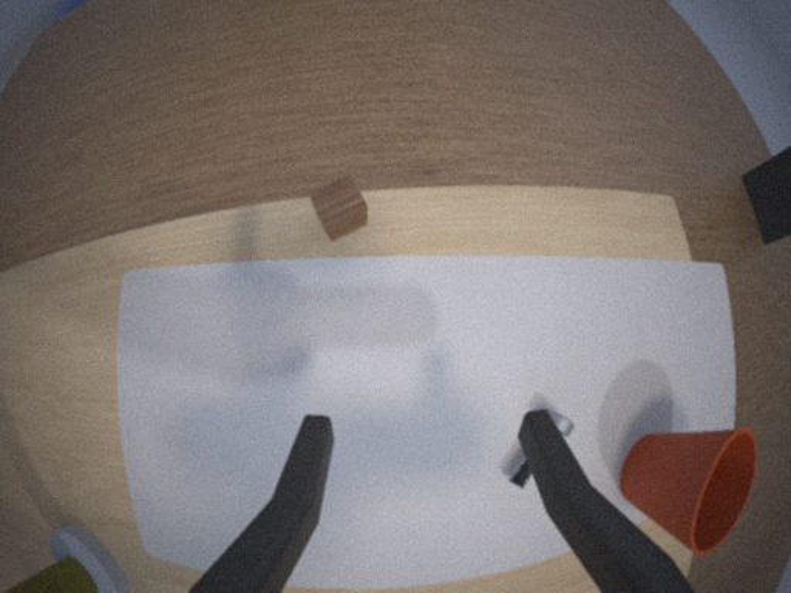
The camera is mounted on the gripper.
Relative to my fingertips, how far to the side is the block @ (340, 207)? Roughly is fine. Left by 4 cm.
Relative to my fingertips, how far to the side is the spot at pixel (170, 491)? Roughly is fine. Left by 16 cm.
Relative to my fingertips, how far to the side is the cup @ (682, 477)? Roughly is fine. Right by 15 cm.
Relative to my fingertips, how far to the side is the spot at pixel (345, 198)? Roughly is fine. Left by 4 cm.
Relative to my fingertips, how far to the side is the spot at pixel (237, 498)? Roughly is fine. Left by 11 cm.
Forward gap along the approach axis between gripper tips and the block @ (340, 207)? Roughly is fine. 10 cm.
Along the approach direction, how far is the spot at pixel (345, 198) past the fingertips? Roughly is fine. 11 cm.
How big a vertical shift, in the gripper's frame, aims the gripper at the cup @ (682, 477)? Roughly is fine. Down by 7 cm.
